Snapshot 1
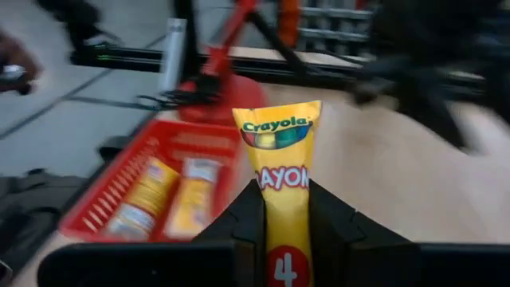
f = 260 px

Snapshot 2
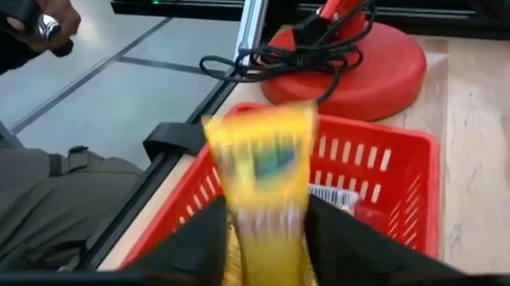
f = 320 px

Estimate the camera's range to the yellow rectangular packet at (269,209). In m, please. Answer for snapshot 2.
0.093 metres
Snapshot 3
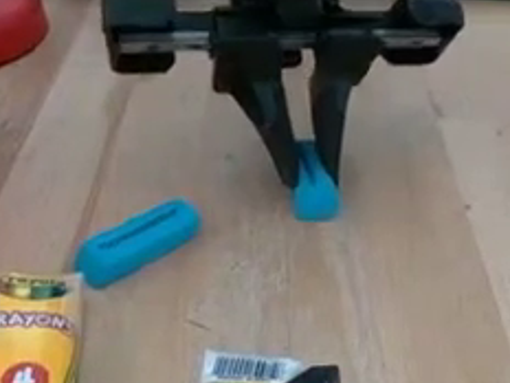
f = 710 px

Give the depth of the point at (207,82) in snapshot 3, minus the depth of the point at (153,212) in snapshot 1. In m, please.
0.248 metres
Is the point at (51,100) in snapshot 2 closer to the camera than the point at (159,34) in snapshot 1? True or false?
true
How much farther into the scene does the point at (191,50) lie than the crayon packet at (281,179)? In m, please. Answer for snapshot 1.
0.394 metres
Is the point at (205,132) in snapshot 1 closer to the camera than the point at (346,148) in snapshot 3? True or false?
true
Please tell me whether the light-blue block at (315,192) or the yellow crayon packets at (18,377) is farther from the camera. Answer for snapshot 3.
the light-blue block
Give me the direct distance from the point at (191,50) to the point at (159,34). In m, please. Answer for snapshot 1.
2.254 metres
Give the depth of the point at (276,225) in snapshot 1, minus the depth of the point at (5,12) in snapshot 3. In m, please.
-0.434 metres
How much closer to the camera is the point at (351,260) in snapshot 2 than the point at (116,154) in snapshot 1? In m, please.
0.260 metres
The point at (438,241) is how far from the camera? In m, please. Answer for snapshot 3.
0.347 metres
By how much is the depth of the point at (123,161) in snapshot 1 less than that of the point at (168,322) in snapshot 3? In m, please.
0.062 metres
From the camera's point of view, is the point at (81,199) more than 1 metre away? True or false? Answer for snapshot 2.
false
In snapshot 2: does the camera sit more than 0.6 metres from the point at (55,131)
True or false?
true
